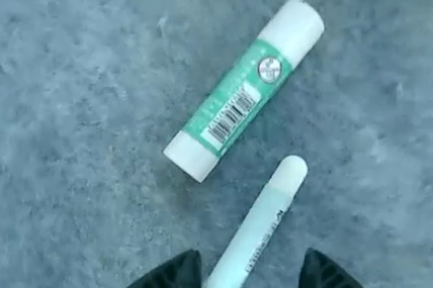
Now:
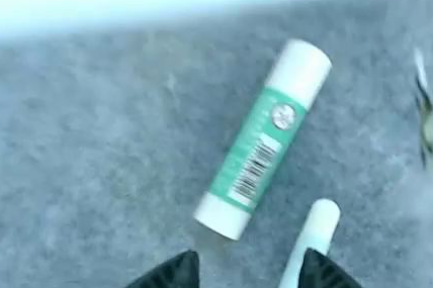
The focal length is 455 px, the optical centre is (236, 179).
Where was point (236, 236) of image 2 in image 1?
[201, 179]
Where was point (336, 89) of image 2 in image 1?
[324, 55]
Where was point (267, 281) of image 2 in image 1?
[224, 229]
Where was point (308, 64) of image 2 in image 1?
[302, 24]
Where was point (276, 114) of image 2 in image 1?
[263, 65]
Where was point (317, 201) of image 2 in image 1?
[287, 158]
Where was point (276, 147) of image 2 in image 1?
[257, 97]
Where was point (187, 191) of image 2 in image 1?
[159, 129]
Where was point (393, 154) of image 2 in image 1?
[367, 125]
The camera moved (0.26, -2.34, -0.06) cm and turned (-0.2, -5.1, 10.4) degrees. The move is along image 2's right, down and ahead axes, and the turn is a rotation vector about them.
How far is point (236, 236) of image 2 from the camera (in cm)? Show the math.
In image 1: (201, 179)
Lens distortion: small
Corrected for the turn = (201, 179) rotated by (0.2, 5.1, -10.4) degrees = (242, 180)
Disparity in y = 180 − 236 = -56 px
Pixels from centre = 180 − 179 = 1 px
Depth = (focal length × move down − pixels from centre × move ahead) ÷ disparity = (455 × (-2.34) − 1 × (-0.06)) ÷ (-56) = (-1064.7 − (-0.06)) ÷ (-56) = -1064.64 ÷ (-56) = 19.0 cm
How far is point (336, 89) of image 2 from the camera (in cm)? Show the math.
In image 1: (324, 55)
Lens distortion: small
Corrected for the turn = (324, 55) rotated by (0.2, 5.1, -10.4) degrees = (342, 33)
Disparity in y = 33 − 89 = -56 px
Pixels from centre = 33 − 179 = -146 px
Depth = (focal length × move down − pixels from centre × move ahead) ÷ disparity = (455 × (-2.34) − (-146) × (-0.06)) ÷ (-56) = (-1064.7 − 8.76) ÷ (-56) = -1073.46 ÷ (-56) = 19.2 cm
